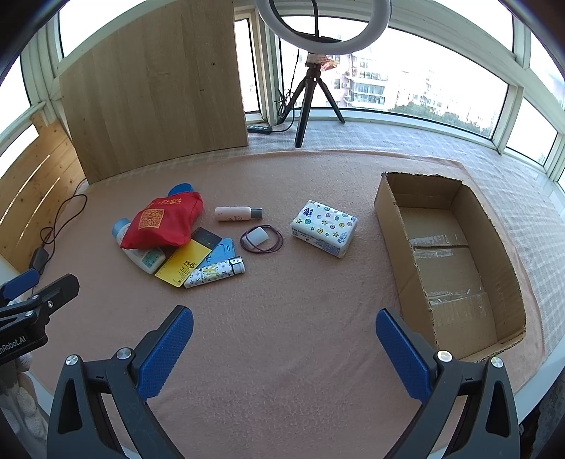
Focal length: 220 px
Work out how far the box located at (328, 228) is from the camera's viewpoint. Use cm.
26.6 cm
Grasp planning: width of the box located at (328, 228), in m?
0.076 m
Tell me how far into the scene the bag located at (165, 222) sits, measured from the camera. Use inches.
10.4 in
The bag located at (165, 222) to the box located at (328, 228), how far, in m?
0.216 m
